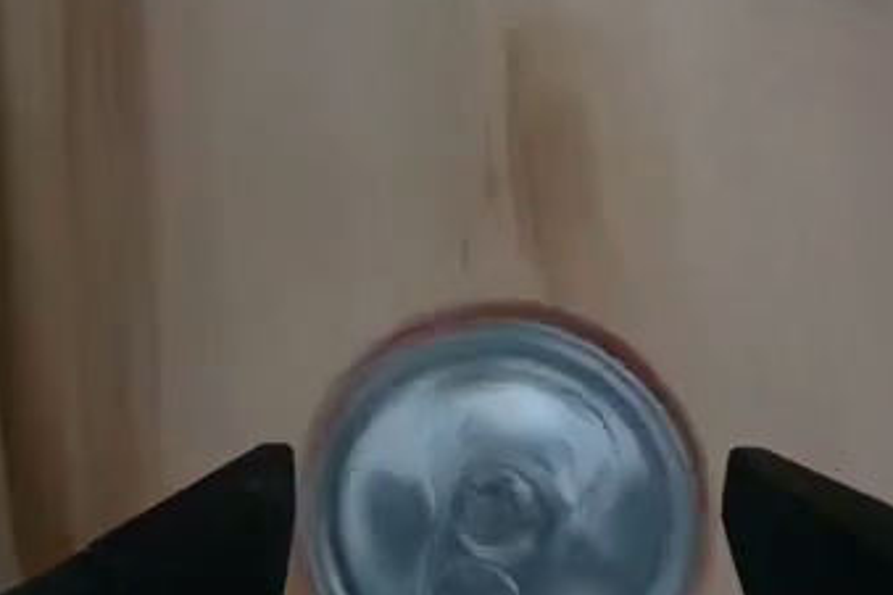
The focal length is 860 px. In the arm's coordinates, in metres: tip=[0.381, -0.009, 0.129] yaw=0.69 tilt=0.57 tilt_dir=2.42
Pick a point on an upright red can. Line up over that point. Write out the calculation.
Upright red can: at (509, 514)
Going straight down, the gripper lands at: (519, 493)
Gap right in the picture ≈ -0.001 m
Gap up in the picture ≈ -0.003 m
Picture right, in the arm's axes = (cos(yaw), sin(yaw)) = (cos(0.69), sin(0.69)) = (0.771, 0.637)
Picture up, in the arm's axes = (-sin(yaw), cos(yaw)) = (-0.637, 0.771)
Move = gap right * picture right + gap up * picture up = -0.001 * (0.771, 0.637) + (-0.003) * (-0.637, 0.771) = (0.001, -0.003) m
Target = tip + move = (0.381, -0.009) + (0.001, -0.003) = (0.382, -0.012) m
Distance to move = sqrt(0.001^2 + (-0.003)^2) = 0.003 m
Lined up before the move (within 0.02 m)? 0.003 < 0.02, so yes
